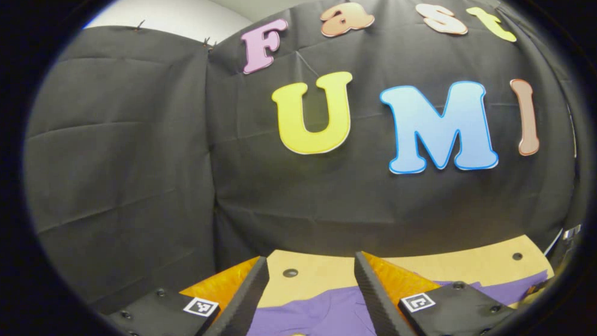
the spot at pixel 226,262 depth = 111 centimetres
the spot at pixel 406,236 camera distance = 61 centimetres
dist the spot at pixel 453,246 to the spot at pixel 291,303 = 66 centimetres
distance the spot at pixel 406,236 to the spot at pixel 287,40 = 116 centimetres
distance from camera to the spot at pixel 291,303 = 46 centimetres
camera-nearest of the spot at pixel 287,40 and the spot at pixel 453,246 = the spot at pixel 453,246
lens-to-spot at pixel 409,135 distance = 57 centimetres
